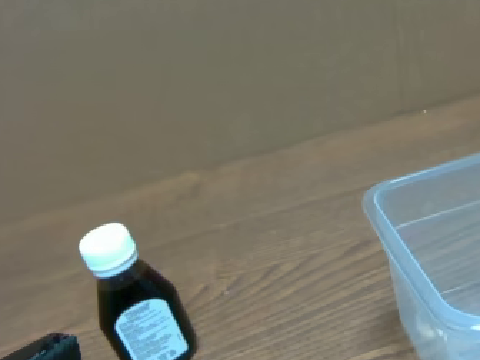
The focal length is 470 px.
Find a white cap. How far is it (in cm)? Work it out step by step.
Location: (106, 245)
Edge pixels: (85, 262), (132, 238)
Apparent size = sqrt((132 - 85)^2 + (262 - 238)^2) = 53 px
Physical size: about 3.0 cm
Depth = focal length * physical size / apparent size = 470 * 3.0 / 53 = 26.6 cm
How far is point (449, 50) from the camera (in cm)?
60.0
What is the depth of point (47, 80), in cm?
52.9
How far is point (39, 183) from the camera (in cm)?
58.5
